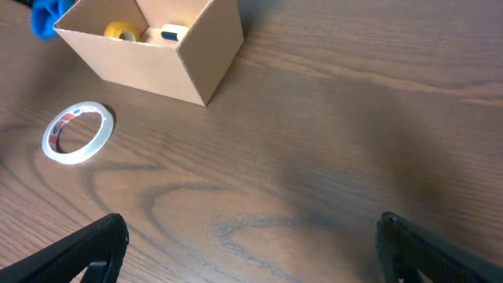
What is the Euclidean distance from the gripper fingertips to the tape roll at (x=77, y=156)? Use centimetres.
It measures 32.0 cm.
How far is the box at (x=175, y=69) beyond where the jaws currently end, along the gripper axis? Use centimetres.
Around 22.4 cm forward.
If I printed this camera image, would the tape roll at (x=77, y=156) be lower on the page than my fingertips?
No.
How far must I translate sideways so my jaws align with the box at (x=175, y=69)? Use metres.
0.085 m left to line up with the box at (x=175, y=69).
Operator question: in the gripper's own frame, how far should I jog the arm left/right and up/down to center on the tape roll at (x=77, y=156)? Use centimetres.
In the gripper's frame, pointing the fingers straight at the tape roll at (x=77, y=156) calls for a shift of 22.3 cm left and 8.4 cm down.
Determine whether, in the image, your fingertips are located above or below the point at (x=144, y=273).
In the image, the fingertips are above the point at (x=144, y=273).
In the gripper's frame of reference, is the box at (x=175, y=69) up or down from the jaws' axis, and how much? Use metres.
The up/down offset of the box at (x=175, y=69) from the tool axis, in the end effector's frame, is 0.024 m up.
